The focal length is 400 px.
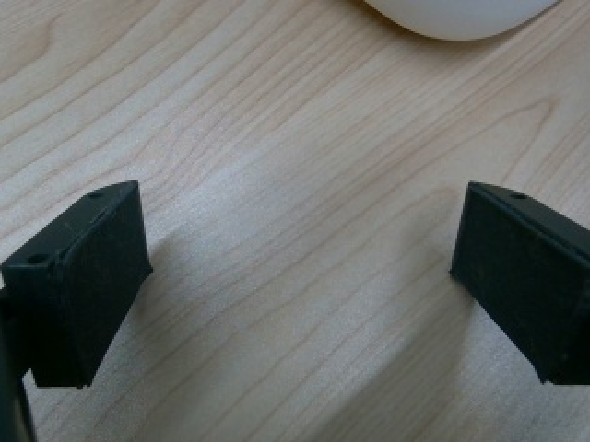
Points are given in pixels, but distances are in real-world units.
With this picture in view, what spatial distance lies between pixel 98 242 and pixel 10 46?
10.0 centimetres

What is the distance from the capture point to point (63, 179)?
11.0 centimetres

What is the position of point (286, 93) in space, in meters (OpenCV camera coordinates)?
(-0.003, -0.040, 0.126)

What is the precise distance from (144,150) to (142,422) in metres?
0.072

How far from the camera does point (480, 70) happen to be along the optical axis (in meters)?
0.134

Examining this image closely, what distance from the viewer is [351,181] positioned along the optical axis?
0.115m

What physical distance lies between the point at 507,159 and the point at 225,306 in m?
0.092

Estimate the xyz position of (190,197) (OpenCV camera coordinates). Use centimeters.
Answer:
(-2.9, -0.6, 11.0)

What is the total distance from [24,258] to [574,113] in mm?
153

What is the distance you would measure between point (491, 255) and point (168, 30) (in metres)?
0.120

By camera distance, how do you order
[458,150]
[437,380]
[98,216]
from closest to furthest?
1. [98,216]
2. [437,380]
3. [458,150]

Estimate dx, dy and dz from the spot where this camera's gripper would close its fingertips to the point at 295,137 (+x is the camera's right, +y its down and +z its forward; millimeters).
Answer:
(0, -20, 12)

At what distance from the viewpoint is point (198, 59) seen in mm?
129

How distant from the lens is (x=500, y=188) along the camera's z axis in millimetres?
90

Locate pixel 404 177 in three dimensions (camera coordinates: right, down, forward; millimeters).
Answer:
(31, -12, 116)

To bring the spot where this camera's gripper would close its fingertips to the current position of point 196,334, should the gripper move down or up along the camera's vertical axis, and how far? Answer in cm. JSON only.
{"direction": "down", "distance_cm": 3.2}

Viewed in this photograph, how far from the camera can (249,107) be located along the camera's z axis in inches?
4.83

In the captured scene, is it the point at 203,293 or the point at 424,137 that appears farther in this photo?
the point at 424,137

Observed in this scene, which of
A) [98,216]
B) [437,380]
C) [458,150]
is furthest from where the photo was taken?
[458,150]

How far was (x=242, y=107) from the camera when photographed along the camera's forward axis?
0.122 m

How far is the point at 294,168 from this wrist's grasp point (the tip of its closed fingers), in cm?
1.3

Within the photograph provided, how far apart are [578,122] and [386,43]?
65 millimetres

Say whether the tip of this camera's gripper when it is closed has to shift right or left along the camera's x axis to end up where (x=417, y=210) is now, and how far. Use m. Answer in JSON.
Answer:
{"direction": "right", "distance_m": 0.034}

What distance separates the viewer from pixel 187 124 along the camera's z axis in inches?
4.68

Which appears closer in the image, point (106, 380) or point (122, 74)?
point (106, 380)

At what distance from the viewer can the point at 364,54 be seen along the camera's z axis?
13.4 centimetres

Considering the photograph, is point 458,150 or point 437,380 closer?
point 437,380
